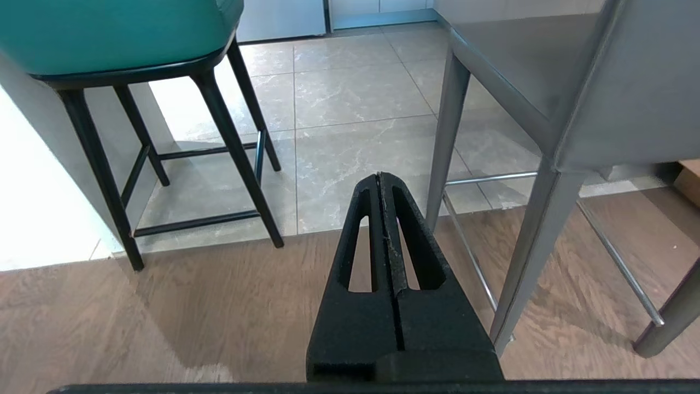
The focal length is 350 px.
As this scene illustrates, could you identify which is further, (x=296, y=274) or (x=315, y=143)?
(x=315, y=143)

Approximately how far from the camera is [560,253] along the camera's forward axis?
3.104 feet

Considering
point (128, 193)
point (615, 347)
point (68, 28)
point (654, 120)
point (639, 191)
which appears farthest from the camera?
point (639, 191)

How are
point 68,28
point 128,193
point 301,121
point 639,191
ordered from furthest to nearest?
1. point 301,121
2. point 639,191
3. point 128,193
4. point 68,28

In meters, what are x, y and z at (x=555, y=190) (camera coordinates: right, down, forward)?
(0.243, -0.011, 0.414)

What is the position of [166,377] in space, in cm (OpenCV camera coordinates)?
(-40.7, 39.2, 76.6)

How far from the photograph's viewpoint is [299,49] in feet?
6.945

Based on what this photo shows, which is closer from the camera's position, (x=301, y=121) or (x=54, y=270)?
(x=54, y=270)

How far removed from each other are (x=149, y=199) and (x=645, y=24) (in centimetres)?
127.7

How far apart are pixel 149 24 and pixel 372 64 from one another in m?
1.482

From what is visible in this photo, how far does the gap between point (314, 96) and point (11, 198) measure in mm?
1211

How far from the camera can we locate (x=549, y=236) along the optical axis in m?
0.465

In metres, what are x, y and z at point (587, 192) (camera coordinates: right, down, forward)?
(0.753, -0.020, 1.109)

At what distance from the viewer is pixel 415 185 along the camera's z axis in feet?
3.863

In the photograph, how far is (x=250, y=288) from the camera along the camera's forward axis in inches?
35.62

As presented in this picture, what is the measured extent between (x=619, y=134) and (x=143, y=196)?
1.229 metres

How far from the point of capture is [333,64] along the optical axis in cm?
193.3

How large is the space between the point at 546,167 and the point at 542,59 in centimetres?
19.5

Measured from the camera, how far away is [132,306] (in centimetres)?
87.8

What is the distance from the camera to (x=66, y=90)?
0.665 m

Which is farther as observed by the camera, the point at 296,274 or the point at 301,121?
the point at 301,121

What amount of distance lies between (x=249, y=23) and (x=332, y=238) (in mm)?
1739

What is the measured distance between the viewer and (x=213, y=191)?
1.188 m
